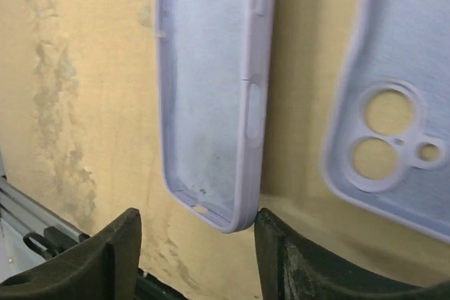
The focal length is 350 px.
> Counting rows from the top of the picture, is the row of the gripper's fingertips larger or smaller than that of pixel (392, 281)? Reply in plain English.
The row number is smaller for the gripper's fingertips.
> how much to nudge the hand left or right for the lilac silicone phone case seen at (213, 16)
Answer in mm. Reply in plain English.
It's 7 millimetres to the right.
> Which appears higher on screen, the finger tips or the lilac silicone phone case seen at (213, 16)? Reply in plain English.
In the image, the lilac silicone phone case seen at (213, 16) appears higher than the finger tips.
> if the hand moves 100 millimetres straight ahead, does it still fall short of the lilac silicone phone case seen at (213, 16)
Nope
